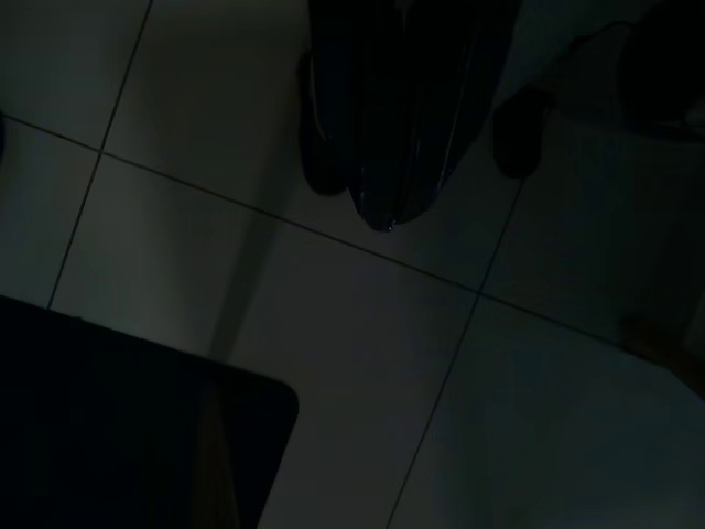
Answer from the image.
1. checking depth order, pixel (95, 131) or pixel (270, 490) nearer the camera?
pixel (95, 131)
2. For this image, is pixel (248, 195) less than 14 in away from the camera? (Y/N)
N
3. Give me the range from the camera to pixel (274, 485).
~26.6 in
